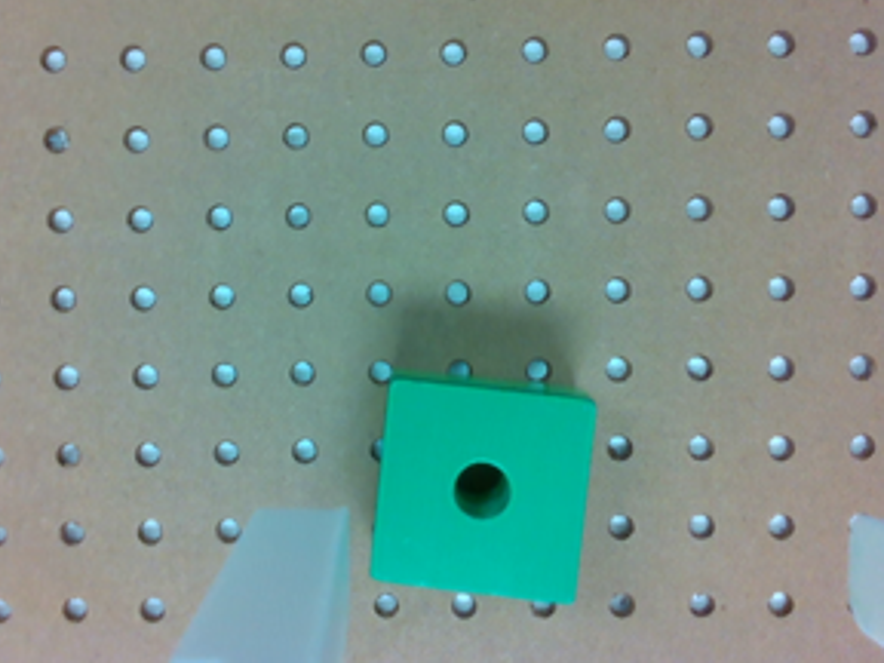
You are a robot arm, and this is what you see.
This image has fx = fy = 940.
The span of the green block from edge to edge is 0.06 metres.
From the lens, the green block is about 0.27 metres away.
